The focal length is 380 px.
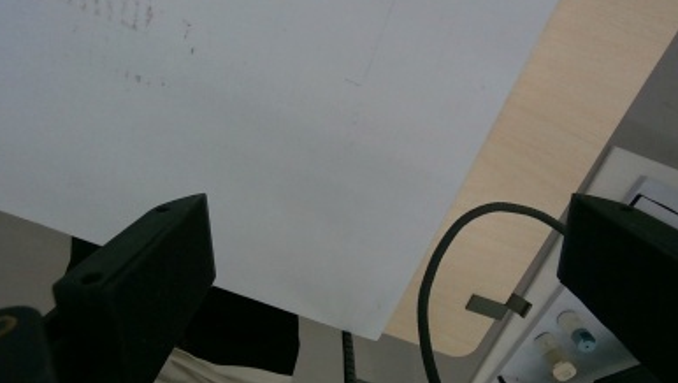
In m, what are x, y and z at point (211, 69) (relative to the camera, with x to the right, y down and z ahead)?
(-0.111, -0.107, 0.334)

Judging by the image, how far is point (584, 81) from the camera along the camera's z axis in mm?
342

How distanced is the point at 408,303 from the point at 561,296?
0.97m

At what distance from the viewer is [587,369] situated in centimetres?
123.7

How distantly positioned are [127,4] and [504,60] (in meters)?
0.32

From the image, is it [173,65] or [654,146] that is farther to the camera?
[654,146]

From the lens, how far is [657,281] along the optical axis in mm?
73

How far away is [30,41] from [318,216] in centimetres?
29.5

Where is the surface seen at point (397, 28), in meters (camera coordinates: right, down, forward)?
(0.050, -0.137, 0.318)

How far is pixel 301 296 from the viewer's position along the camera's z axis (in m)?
0.41

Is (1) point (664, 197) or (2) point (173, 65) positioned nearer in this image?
(2) point (173, 65)

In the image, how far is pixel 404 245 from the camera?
384mm

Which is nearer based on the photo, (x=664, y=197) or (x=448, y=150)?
(x=448, y=150)

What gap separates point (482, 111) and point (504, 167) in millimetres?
68

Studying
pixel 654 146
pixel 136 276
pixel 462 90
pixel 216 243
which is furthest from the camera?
pixel 654 146

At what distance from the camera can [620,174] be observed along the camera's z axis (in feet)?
3.44

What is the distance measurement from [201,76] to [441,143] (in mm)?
224

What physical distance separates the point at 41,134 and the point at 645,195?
1346 mm

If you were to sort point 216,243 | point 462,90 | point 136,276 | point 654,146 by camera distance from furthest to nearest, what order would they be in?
1. point 654,146
2. point 216,243
3. point 462,90
4. point 136,276

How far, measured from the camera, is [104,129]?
0.36 m

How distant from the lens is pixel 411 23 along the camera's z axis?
31.6 cm

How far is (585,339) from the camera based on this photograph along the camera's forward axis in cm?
112.6

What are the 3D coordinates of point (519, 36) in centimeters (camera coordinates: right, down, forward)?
(15.3, -13.2, 31.6)
